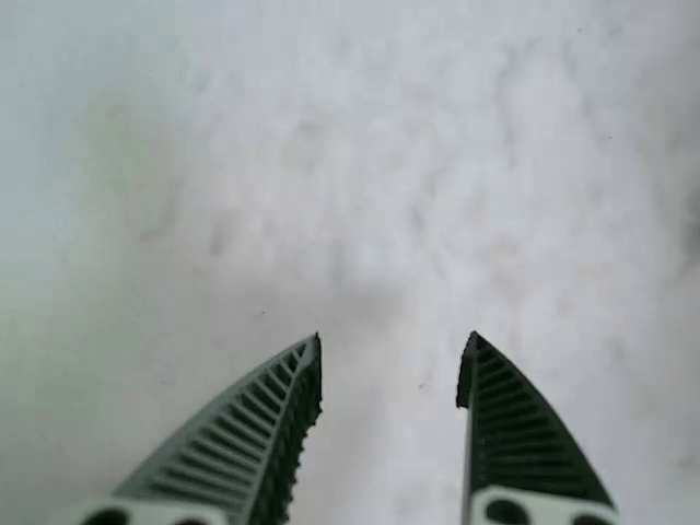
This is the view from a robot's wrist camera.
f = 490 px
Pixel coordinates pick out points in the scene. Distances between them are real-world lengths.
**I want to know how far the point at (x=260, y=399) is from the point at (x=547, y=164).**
4.5 inches or so.

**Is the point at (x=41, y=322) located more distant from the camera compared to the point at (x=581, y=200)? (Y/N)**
Y

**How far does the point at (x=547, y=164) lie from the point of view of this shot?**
6.2 inches.

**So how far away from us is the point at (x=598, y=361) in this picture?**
The depth is 5.9 inches.

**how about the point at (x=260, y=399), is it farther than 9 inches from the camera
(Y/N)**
N

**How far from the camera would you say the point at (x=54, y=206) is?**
7.3 inches, roughly.

